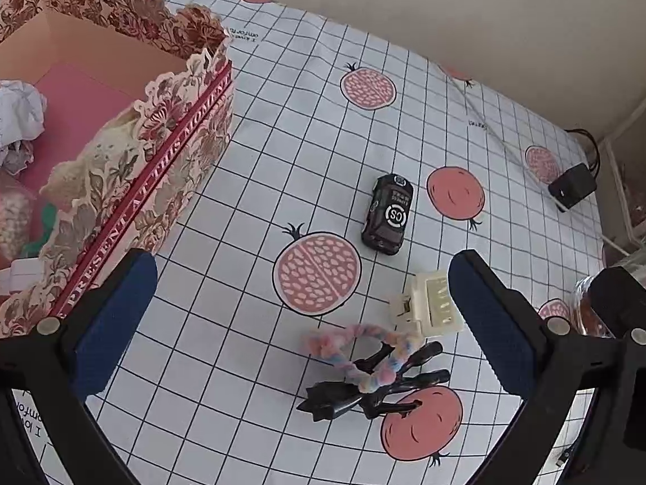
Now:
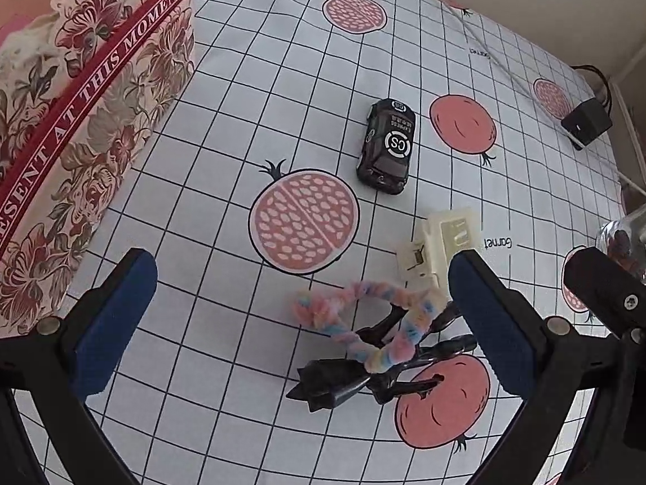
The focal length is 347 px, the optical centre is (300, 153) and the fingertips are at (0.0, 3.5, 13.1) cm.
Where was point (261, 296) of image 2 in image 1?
[280, 331]
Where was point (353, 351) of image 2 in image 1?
[350, 376]
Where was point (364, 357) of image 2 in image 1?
[358, 381]
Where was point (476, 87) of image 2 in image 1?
[471, 158]
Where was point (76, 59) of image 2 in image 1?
[151, 147]
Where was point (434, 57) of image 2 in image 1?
[435, 131]
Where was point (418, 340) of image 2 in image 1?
[399, 369]
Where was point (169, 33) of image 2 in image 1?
[216, 117]
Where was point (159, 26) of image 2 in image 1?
[209, 113]
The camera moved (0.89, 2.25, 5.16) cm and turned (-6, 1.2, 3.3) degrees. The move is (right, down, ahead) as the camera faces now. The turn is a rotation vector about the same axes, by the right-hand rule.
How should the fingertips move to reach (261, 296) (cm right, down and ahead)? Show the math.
Match in image 1: (280, 331)
Lens distortion: significant, but it mostly cancels in the depth
With the camera's turn undone = (280, 331) rotated by (6, -1.2, -3.3) degrees = (283, 288)
Disparity in x = 283 − 261 = 22 px
Pixels from centre = 283 − 300 = -17 px
Depth = (focal length × move right − pixels from centre × move ahead) ÷ disparity = (347 × 0.89 − (-17) × 5.16) ÷ 22 = (308.83 − (-87.72)) ÷ 22 = 396.55 ÷ 22 = 18.0 cm
Right of the camera ≈ -2.2 cm
Down from the camera ≈ 7.9 cm
Offset = (right, down, depth) − fingertips = (-2.2, 7.9, 18.0) − (0.0, 3.5, 13.1) = (-2.2, 4.4, 4.9) cm
Between the fingers? no
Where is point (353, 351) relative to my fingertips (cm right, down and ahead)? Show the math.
Match in image 1: (350, 376)
Lens distortion: too large to triangulate
Depth ≈ 14.7 cm
Right of the camera ≈ 2.5 cm
Down from the camera ≈ 9.6 cm
Offset = (right, down, depth) − fingertips = (2.5, 9.6, 14.7) − (0.0, 3.5, 13.1) = (2.5, 6.1, 1.6) cm
Between the fingers? no
